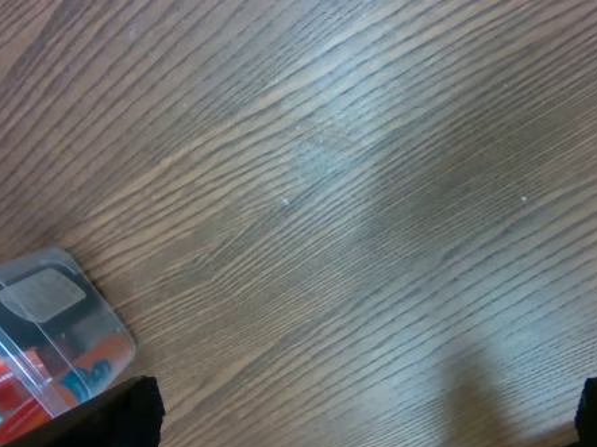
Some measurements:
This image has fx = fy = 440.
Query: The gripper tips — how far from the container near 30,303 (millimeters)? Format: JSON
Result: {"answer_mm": 302}
